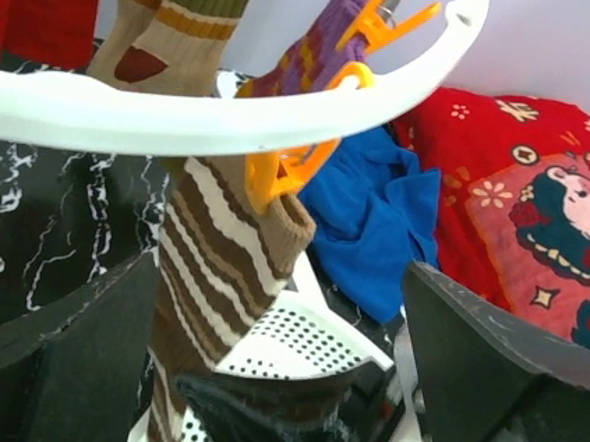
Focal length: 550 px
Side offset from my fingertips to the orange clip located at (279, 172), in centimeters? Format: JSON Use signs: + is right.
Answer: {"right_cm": -0.2}
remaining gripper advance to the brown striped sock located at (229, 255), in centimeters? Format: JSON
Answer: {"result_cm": 5.5}
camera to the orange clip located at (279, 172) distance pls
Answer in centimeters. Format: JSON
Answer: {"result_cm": 19.2}
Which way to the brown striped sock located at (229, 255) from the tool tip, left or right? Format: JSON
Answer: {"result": "left"}
